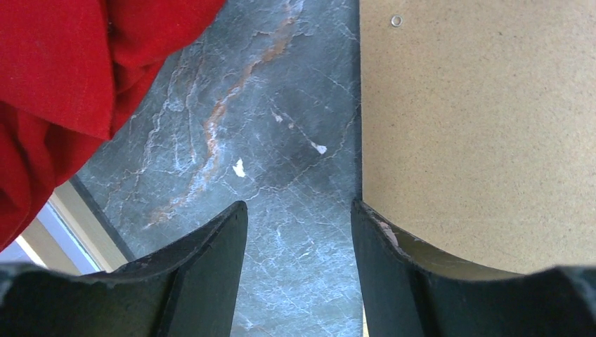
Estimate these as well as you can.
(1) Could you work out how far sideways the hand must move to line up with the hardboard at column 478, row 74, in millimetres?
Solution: Right 67 millimetres.
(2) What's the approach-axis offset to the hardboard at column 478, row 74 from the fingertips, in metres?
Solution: 0.017 metres.
